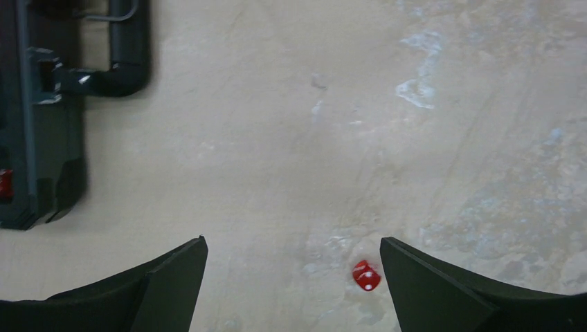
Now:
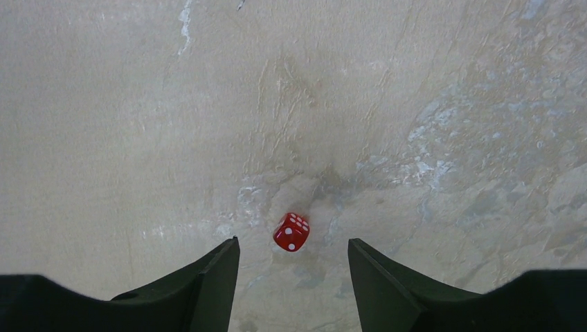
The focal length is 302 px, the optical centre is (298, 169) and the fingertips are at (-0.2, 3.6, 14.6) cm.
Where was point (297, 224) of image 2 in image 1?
[373, 270]
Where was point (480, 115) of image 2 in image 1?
[512, 205]
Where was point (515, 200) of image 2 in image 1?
[536, 271]
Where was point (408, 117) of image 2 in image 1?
[461, 200]
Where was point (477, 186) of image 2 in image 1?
[508, 257]
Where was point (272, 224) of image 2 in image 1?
[349, 267]
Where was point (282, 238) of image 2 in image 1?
[362, 279]
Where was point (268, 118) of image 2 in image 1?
[361, 188]
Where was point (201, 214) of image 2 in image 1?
[295, 253]
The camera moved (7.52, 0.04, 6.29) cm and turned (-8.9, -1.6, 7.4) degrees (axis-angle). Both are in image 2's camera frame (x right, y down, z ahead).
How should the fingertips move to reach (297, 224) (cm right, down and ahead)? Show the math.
Match in image 1: (373, 270)
Lens distortion: small
With the camera's turn undone = (373, 270) rotated by (8.9, 1.6, -7.4) degrees = (388, 210)
Disparity in x = 388 - 297 = 91 px
Pixels from centre = 388 - 298 = 90 px
Depth = (focal length * move right - pixels from centre * move ahead) / disparity = (302 * 7.52 - 90 * 6.29) / 91 = (2271.04 - 566.1) / 91 = 1704.94 / 91 = 18.7 cm
Right of the camera = (x - centre x) * depth / focal length = (297 - 298) * 18.7 / 302 = -0.1 cm
Down from the camera = (y - centre y) * depth / focal length = (224 - 169) * 18.7 / 302 = 3.4 cm
From the fingertips = (right, down, depth) - fingertips = (-0.1, 3.4, 18.7) - (-0.2, 3.6, 14.6) = (0.1, -0.2, 4.1) cm
Would closing now pinch that exact spot? no
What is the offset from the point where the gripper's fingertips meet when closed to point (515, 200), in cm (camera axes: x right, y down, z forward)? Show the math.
Match in image 1: (536, 271)
Lens distortion: small, but the parallax is too slight for a reliable depth
Estimated depth ~ 18.7 cm
Right of the camera ~ 13.6 cm
Down from the camera ~ 2.0 cm
From the fingertips = (right, down, depth) - fingertips = (13.6, 2.0, 18.7) - (-0.2, 3.6, 14.6) = (13.8, -1.6, 4.1) cm
Would closing now pinch that exact spot? no
